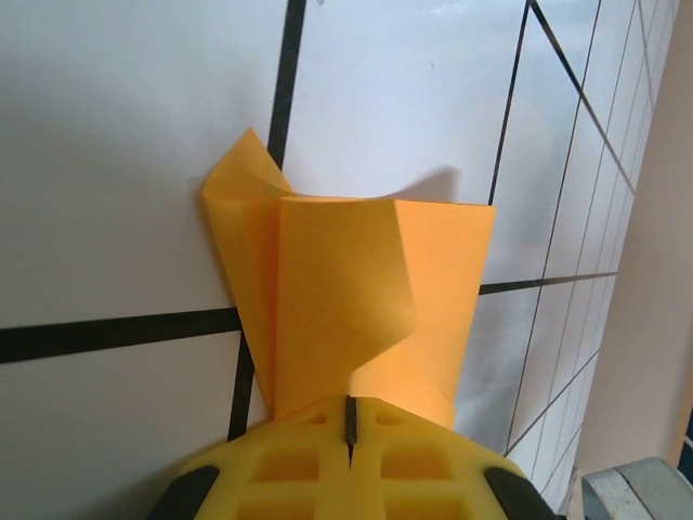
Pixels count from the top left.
The in-plane displacement between the gripper axis and the paper at pixel (354, 291) amounts to 0.0 centimetres right and 3.2 centimetres up.
